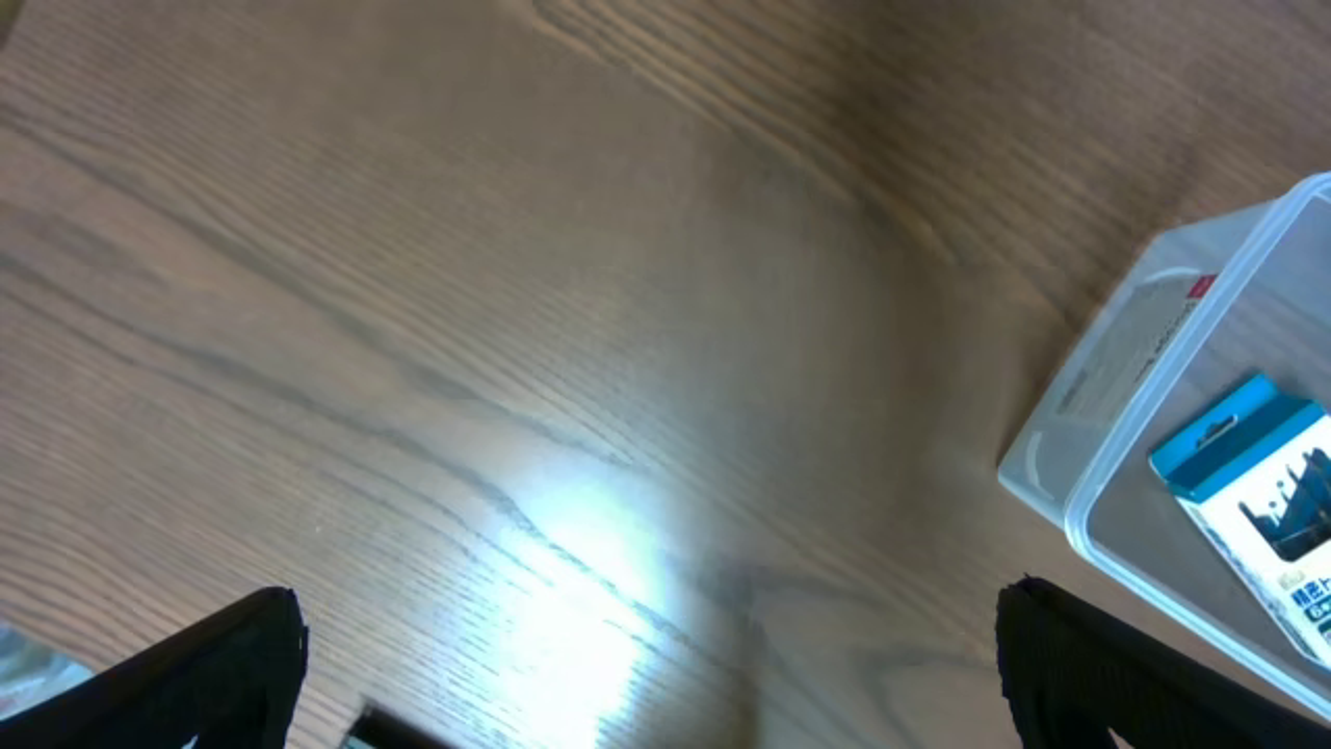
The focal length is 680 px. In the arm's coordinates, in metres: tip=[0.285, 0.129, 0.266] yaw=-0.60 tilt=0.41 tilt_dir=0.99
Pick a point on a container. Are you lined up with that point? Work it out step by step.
Container: at (1190, 331)
Spot straight below the gripper: (671, 413)
Offset right in the picture ~ 0.209 m
Offset up in the picture ~ 0.046 m
Picture right, in the arm's axes = (cos(yaw), sin(yaw)) = (cos(-0.60), sin(-0.60)) = (0.825, -0.565)
Picture up, in the arm's axes = (-sin(yaw), cos(yaw)) = (0.565, 0.825)
Move = offset right * picture right + offset up * picture up = 0.209 * (0.825, -0.565) + 0.046 * (0.565, 0.825) = (0.198, -0.080) m
New position = tip + move = (0.285, 0.129) + (0.198, -0.080) = (0.483, 0.049) m
Length of the move = sqrt(0.198**2 + (-0.080)**2) = 0.214 m
Lined up (within 0.02 m)? 0.214 >= 0.02, so no
